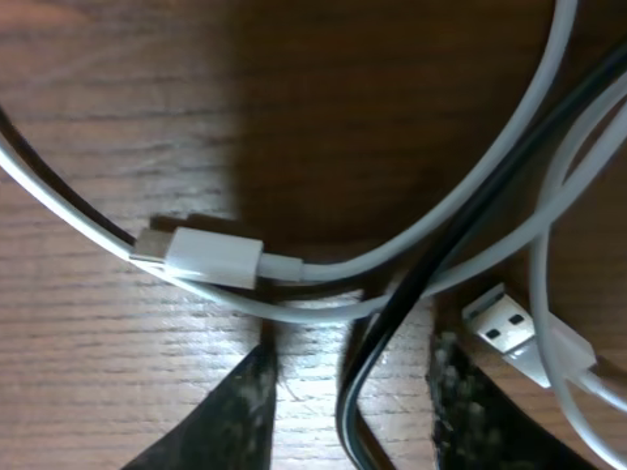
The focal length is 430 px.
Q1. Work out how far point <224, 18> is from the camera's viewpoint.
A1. Approximately 7.0cm

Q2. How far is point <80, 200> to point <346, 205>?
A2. Approximately 5.2cm

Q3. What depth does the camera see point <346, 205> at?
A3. Approximately 8.2cm

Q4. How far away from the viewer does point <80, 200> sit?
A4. Approximately 8.5cm

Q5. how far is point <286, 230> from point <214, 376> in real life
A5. Approximately 4.2cm

